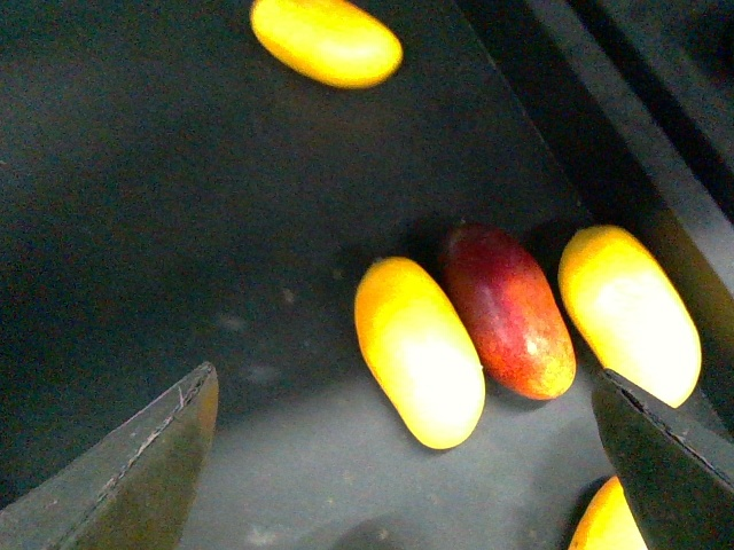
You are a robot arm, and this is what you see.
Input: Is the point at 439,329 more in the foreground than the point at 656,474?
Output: no
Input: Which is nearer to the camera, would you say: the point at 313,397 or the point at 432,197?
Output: the point at 313,397
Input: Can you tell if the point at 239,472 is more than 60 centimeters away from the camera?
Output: no
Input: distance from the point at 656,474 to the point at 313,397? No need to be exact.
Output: about 24 centimeters
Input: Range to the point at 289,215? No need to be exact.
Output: about 35 centimeters
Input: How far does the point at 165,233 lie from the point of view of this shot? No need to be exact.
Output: about 34 centimeters
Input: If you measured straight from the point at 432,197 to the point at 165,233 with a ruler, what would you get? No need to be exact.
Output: about 20 centimeters
